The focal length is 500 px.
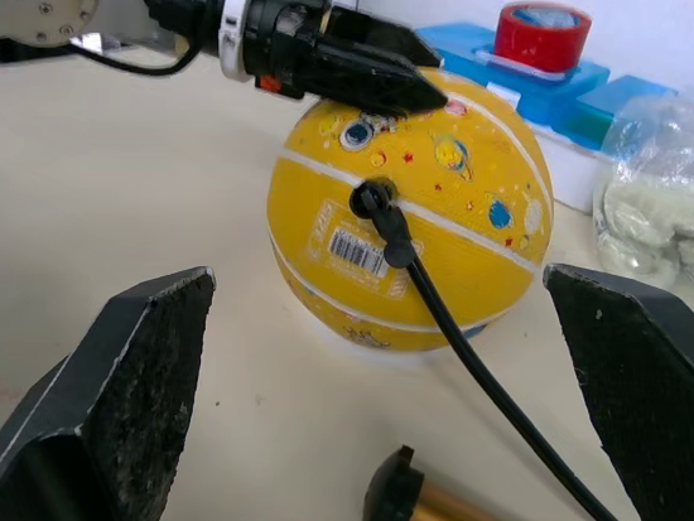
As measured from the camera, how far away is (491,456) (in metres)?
0.281

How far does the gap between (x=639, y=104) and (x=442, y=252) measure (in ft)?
1.055

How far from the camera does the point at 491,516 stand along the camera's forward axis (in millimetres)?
232

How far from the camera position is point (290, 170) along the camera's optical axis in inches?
10.68

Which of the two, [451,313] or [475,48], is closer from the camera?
[451,313]

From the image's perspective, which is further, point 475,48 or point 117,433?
point 475,48

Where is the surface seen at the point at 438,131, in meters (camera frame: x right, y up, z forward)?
(0.045, 0.064, 0.244)

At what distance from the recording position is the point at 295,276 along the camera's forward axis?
283 millimetres

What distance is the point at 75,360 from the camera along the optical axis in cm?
6.3

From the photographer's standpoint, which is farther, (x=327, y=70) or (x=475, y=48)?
(x=475, y=48)

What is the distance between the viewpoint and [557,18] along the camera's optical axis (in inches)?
22.27

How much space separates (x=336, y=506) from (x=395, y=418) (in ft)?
0.209

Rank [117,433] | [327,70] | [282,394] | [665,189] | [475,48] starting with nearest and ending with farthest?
[117,433] → [327,70] → [282,394] → [665,189] → [475,48]

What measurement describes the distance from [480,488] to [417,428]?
46 mm

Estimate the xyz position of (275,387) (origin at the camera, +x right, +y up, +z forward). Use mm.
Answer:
(-44, -78, 301)

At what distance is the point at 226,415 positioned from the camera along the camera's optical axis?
28.2 centimetres

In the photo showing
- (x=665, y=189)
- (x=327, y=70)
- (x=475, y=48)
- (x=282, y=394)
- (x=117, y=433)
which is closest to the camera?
(x=117, y=433)

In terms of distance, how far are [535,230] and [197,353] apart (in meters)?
0.217

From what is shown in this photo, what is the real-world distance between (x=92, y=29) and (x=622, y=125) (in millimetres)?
420

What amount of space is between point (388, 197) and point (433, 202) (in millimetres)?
34

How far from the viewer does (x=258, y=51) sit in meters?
0.241

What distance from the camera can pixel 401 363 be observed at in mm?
327

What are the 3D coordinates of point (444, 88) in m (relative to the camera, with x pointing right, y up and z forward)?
(0.051, 0.089, 0.256)
